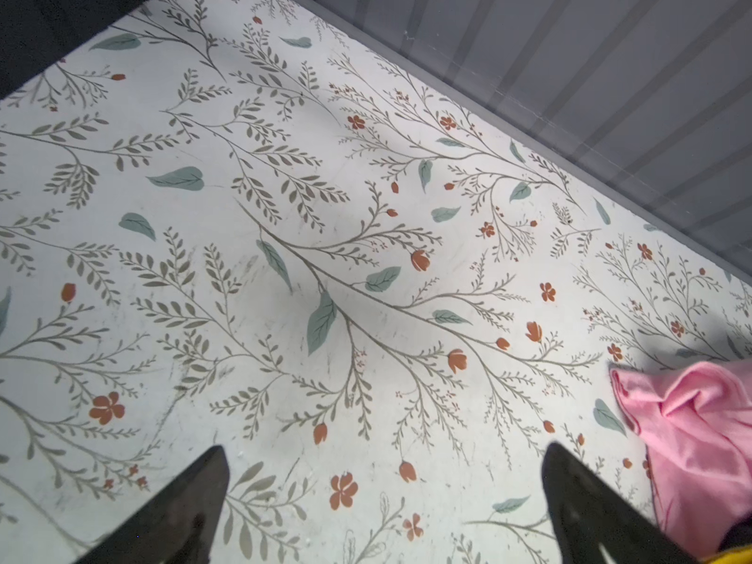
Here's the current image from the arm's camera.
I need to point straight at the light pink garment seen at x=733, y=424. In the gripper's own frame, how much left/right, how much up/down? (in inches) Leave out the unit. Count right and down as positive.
[9.4, 3.5]
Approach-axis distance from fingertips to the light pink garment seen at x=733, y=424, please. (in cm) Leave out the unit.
8.7
